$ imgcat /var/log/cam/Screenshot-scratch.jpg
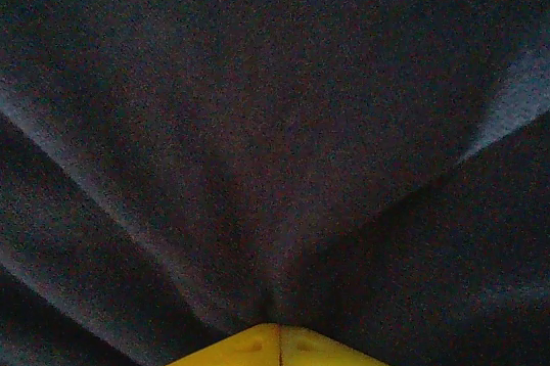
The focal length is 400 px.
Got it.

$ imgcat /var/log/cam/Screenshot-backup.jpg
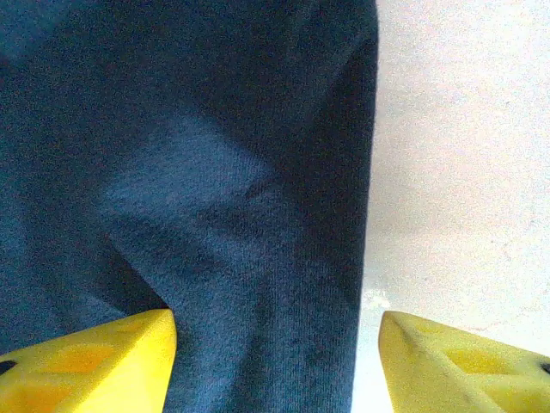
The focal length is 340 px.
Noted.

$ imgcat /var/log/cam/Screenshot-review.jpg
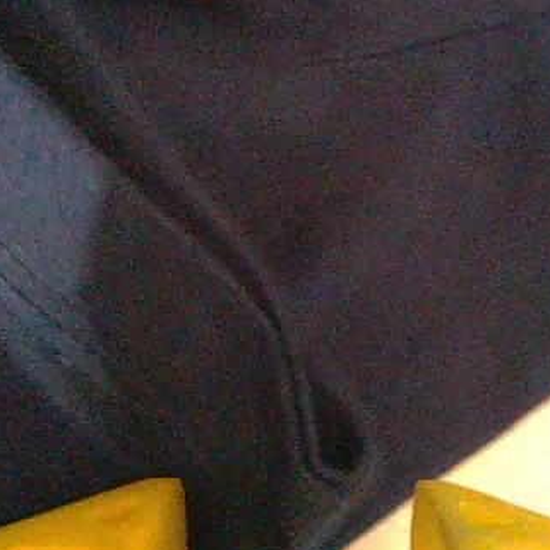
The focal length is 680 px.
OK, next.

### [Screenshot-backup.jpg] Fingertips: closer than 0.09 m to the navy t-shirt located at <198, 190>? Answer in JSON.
{"answer": true}

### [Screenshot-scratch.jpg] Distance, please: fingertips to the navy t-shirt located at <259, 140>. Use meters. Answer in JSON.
{"answer_m": 0.05}

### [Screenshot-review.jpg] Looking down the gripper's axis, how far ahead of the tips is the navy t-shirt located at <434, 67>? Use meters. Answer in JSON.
{"answer_m": 0.06}

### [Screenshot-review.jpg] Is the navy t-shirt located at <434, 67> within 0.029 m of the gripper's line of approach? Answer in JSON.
{"answer": false}

